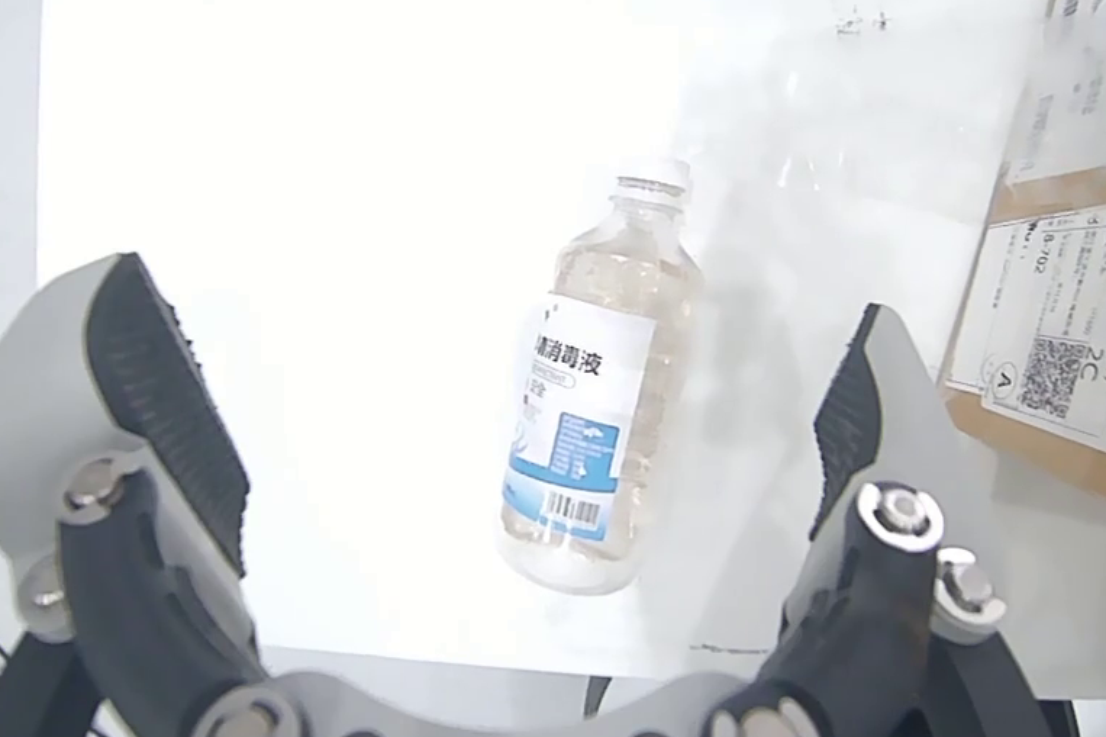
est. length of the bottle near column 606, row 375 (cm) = 17.8
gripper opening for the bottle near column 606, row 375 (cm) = 6.2
